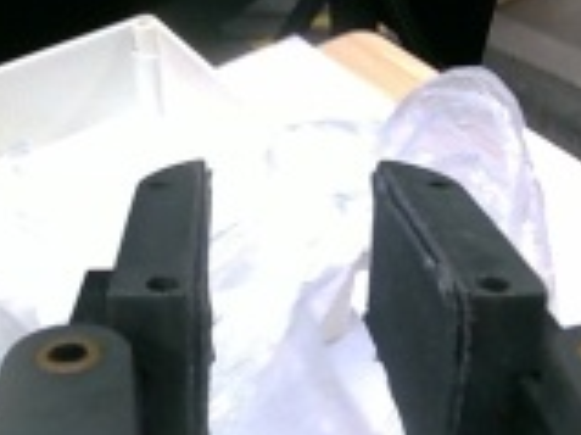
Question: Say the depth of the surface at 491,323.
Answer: Its depth is about 7.8 cm.

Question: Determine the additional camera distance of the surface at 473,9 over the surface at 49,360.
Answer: About 147.3 cm.

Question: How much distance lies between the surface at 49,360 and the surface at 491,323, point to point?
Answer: roughly 4.1 cm

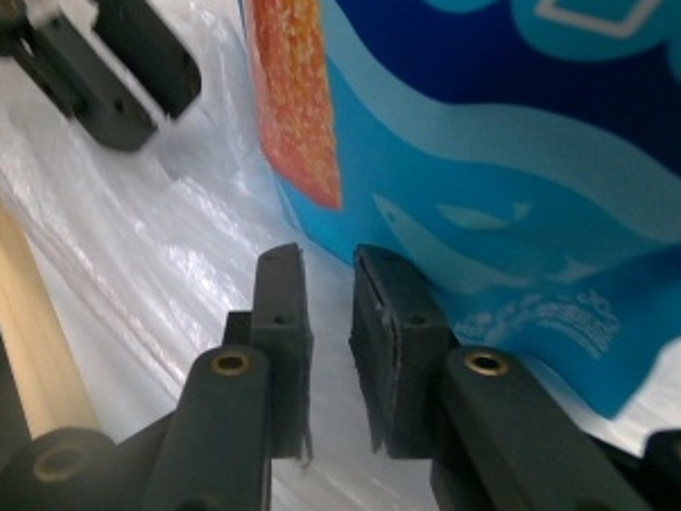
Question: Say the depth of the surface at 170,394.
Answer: Its depth is about 12.9 cm.

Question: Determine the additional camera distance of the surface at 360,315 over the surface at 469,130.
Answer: About 2.5 cm.

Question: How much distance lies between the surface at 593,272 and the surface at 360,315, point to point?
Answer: roughly 3.9 cm

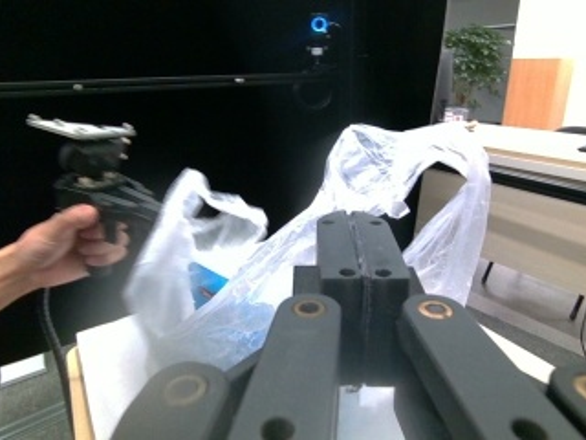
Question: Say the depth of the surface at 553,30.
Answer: Its depth is about 398.1 cm.

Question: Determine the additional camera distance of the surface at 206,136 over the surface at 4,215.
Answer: About 25.7 cm.

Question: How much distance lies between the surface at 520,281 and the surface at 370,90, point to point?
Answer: roughly 127.6 cm

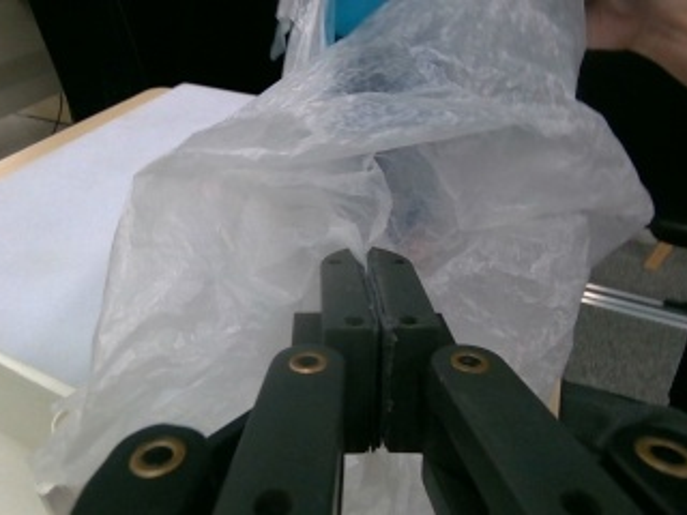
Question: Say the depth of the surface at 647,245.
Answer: Its depth is about 159.8 cm.

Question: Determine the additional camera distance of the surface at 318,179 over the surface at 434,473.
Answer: About 6.2 cm.

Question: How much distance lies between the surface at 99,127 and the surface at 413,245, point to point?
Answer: roughly 52.4 cm

